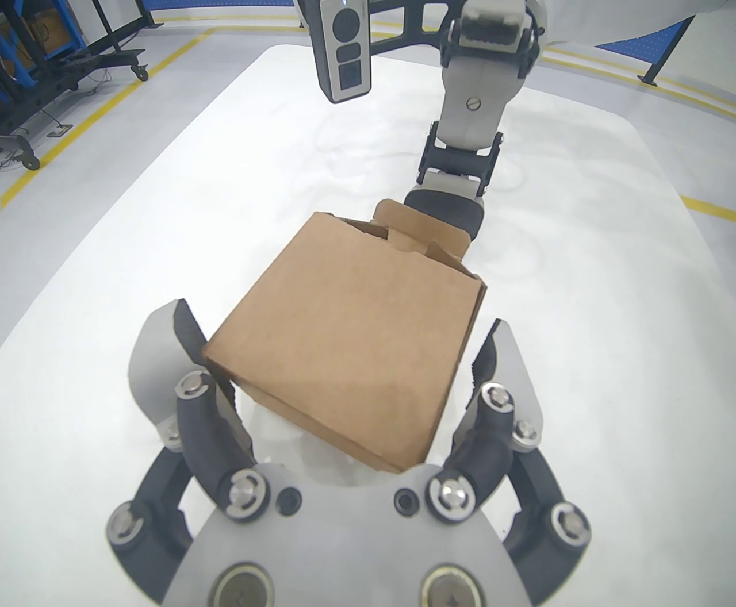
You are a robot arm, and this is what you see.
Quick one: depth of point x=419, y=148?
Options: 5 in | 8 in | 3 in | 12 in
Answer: 12 in
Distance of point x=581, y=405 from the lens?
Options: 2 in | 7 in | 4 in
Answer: 7 in
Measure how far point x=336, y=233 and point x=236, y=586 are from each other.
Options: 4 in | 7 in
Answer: 4 in
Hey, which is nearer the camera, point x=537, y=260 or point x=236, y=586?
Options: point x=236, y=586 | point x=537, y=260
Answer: point x=236, y=586
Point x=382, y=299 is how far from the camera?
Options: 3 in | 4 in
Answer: 4 in
